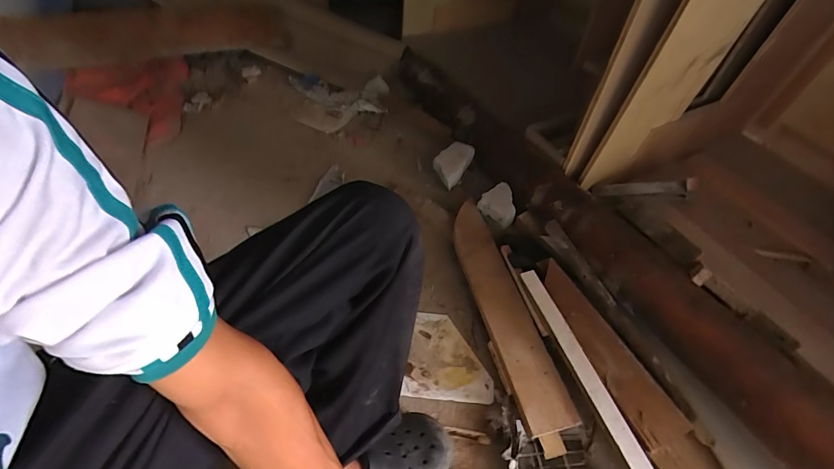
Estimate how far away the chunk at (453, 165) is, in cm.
110.5
